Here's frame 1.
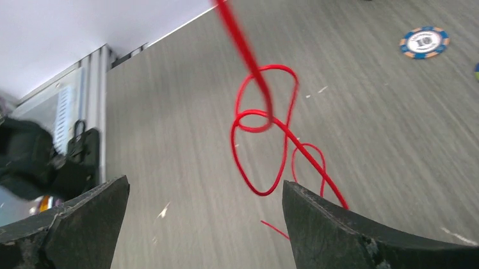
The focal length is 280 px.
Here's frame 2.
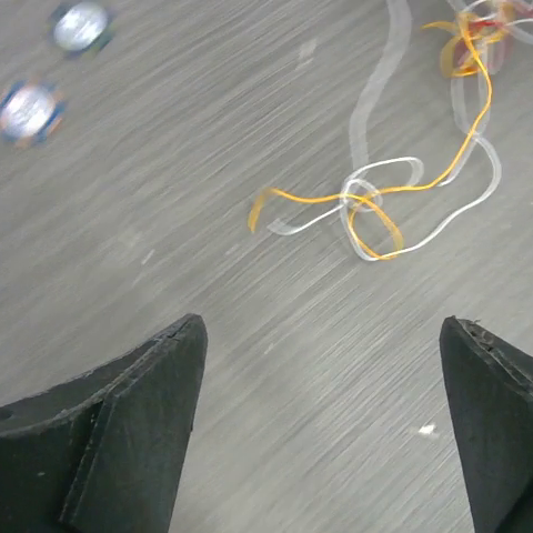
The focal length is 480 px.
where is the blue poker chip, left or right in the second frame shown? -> left
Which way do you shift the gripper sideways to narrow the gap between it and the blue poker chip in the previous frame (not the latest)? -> right
